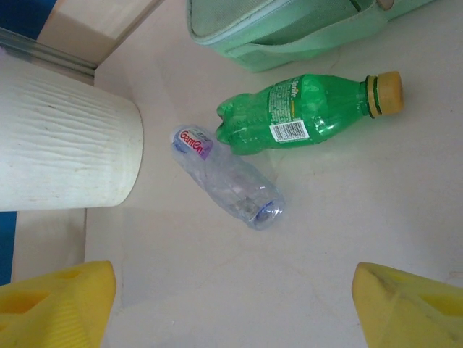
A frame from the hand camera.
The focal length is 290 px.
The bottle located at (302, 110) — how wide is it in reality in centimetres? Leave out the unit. 5.5
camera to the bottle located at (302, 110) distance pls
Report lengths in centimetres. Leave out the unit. 22.2
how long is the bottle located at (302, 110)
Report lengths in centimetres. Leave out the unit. 15.1
